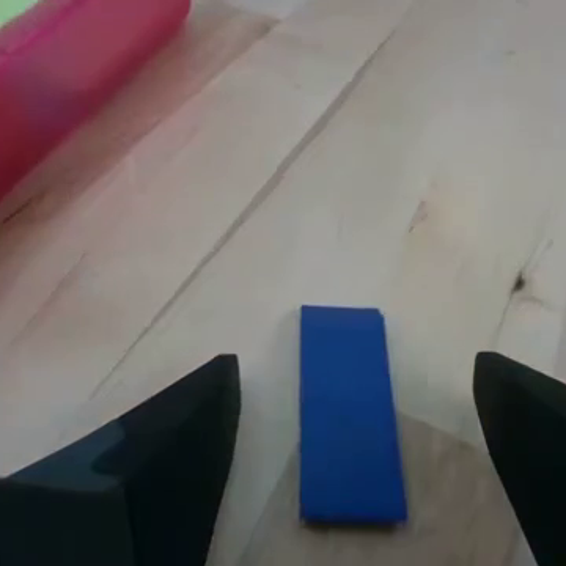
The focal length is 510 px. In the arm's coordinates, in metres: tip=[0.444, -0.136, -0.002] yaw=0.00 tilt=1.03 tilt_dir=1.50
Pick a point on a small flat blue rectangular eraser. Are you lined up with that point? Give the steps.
Small flat blue rectangular eraser: pixel (351, 412)
Going straight down, the gripper lands at: (351, 382)
Error right in the picture ≈ 0.000 m
Error up in the picture ≈ -0.007 m
Picture right, in the arm's axes = (cos(yaw), sin(yaw)) = (cos(0.00), sin(0.00)) = (1.000, 0.000)
Picture up, in the arm's axes = (-sin(yaw), cos(yaw)) = (0.000, 1.000)
Move = error right · picture right + error up · picture up = 0.000 · (1.000, 0.000) + (-0.007) · (0.000, 1.000) = (0.000, -0.007) m
Target = tip + move = (0.444, -0.136) + (0.000, -0.007) = (0.444, -0.143) m
Distance to move = √(0.000² + (-0.007)²) = 0.007 m
Lined up (within 0.02 m)? 0.007 < 0.02, so yes
